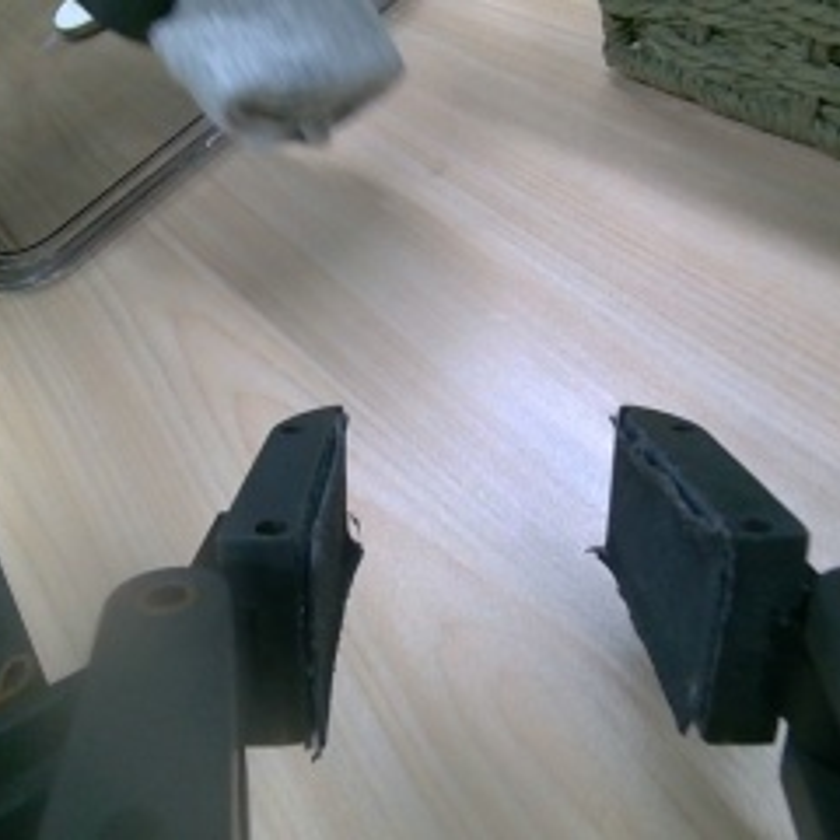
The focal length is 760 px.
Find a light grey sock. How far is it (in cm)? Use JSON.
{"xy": [278, 61], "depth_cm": 15.0}
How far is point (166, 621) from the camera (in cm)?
6.2
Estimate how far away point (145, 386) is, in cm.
20.1
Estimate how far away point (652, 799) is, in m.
0.12
